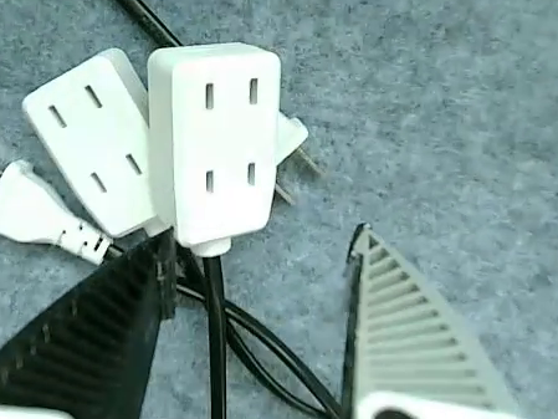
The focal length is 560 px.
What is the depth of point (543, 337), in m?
0.184
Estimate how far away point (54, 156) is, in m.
0.160
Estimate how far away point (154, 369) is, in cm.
19.3
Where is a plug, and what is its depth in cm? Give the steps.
Pixel: (25, 210)
Edge pixels: (23, 242), (40, 178)
Size in the image = sqrt((40 - 23)^2 + (242 - 178)^2) = 66 px
True size ≈ 2.0 cm
Depth = focal length * true size / size in the image = 560 * 2.0 / 66 = 17.0 cm
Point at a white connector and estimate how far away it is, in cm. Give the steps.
Pixel: (213, 93)
Edge pixels: (150, 149), (275, 149)
Size in the image = 275 - 150 = 125 px
True size ≈ 3.3 cm
Depth = focal length * true size / size in the image = 560 * 3.3 / 125 = 14.8 cm
